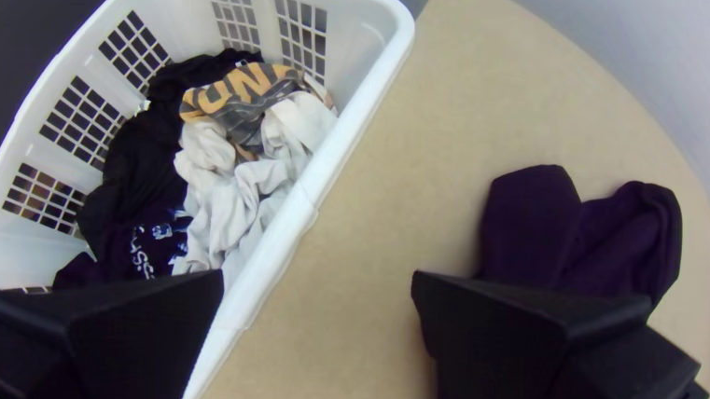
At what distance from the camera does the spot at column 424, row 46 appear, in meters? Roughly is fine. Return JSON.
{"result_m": 0.28}

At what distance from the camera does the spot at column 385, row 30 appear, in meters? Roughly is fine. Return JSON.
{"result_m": 0.29}

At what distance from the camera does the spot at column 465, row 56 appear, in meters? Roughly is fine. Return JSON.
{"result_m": 0.28}

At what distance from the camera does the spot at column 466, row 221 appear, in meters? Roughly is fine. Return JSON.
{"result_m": 0.24}

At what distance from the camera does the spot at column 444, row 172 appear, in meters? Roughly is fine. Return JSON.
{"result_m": 0.25}

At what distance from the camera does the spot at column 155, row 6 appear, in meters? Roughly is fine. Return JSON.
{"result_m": 0.35}

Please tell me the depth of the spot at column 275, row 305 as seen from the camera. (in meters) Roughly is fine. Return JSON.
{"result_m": 0.22}

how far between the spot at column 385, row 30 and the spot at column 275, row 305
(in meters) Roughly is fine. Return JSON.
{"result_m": 0.27}

